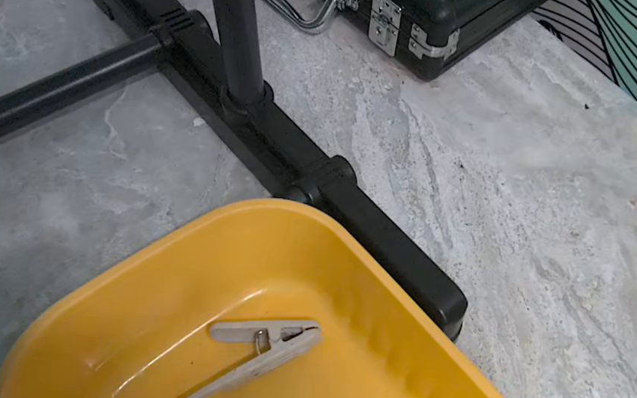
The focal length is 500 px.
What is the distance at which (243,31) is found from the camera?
1.028 feet

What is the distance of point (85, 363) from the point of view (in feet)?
0.838

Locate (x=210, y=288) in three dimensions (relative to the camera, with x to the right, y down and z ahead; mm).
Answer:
(-55, 47, 289)

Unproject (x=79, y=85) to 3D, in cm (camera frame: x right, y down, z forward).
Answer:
(-14.4, -6.3, 37.0)

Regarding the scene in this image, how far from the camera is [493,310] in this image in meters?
0.302

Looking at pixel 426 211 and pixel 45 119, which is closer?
pixel 426 211

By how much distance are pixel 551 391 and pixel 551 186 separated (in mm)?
152

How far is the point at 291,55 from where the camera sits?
0.435 m

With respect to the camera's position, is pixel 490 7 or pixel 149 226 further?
pixel 490 7

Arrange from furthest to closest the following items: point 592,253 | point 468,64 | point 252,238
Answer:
point 468,64 → point 592,253 → point 252,238

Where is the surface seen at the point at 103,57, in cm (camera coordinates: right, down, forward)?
(-13.2, -8.2, 37.7)

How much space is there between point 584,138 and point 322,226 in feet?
0.834

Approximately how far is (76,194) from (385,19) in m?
0.244

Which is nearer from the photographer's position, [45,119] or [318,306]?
[318,306]

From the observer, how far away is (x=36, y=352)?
228 millimetres

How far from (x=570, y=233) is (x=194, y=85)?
0.920 ft

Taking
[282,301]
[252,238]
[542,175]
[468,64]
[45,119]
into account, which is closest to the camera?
[252,238]

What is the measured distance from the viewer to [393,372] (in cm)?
27.2

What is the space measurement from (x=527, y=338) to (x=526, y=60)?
0.829 ft

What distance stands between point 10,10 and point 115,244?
0.221 m

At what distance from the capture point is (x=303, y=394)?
273 millimetres

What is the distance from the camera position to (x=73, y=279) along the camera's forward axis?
323 millimetres

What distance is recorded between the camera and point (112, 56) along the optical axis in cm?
37.8
